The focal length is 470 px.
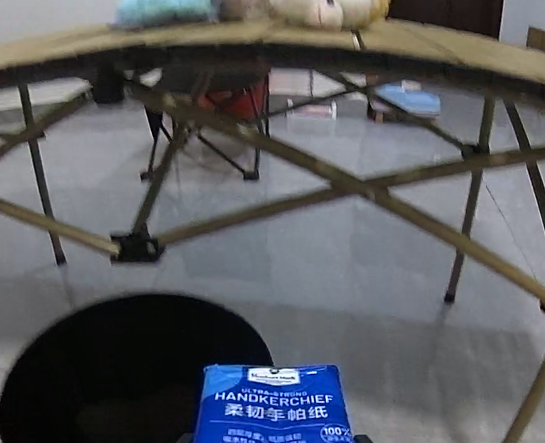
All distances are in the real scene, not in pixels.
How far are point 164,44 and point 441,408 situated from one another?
61.2cm

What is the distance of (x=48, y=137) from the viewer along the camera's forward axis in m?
1.868

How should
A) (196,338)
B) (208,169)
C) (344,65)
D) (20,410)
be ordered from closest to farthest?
(344,65)
(20,410)
(196,338)
(208,169)

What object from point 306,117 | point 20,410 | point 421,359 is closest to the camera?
point 20,410

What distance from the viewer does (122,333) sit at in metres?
0.414

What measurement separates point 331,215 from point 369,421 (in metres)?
0.627

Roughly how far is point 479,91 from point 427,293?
27.30 inches

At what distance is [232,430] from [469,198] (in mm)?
727

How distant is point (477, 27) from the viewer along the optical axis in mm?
3649

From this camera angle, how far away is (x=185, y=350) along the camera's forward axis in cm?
42.4

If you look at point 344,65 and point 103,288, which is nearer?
point 344,65

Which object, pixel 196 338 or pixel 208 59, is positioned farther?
pixel 196 338

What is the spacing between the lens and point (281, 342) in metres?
0.750

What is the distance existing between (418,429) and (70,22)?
2.154 m

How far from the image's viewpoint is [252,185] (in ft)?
4.304

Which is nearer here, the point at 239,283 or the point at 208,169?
the point at 239,283

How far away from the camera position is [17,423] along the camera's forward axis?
0.993 feet

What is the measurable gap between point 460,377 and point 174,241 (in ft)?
1.728

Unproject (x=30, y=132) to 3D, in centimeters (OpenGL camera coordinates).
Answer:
(-21.1, 8.9, -37.2)

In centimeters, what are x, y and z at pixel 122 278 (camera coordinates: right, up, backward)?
(-30.5, -10.7, -91.3)

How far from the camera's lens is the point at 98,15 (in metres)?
1.892

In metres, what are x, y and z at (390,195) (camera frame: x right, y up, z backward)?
(0.087, 0.021, -0.341)

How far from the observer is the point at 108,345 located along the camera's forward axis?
41.2cm
